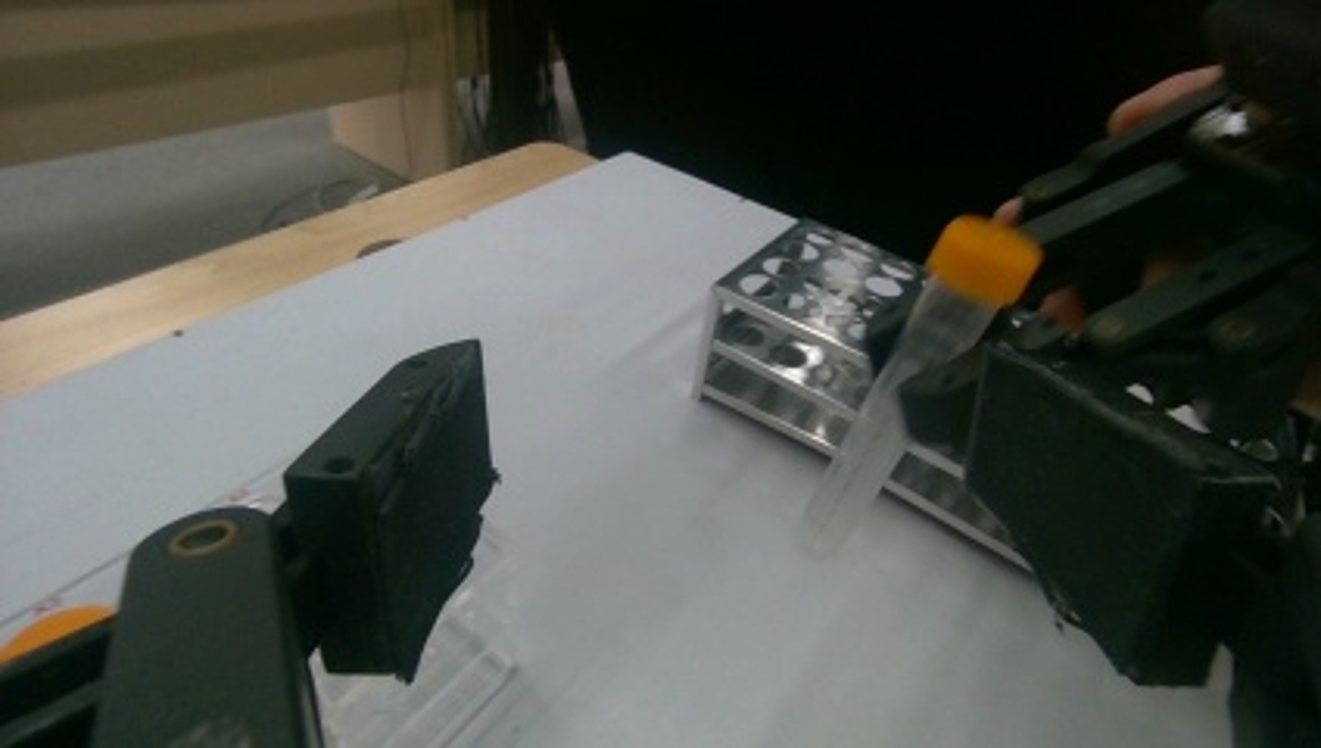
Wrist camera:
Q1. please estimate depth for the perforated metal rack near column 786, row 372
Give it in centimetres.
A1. I'd say 32.6 cm.

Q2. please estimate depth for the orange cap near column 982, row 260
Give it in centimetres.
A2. I'd say 14.3 cm.

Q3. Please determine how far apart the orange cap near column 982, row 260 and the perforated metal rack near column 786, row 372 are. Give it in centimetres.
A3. That's roughly 18.5 cm.

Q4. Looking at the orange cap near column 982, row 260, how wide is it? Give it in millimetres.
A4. Approximately 20 mm.

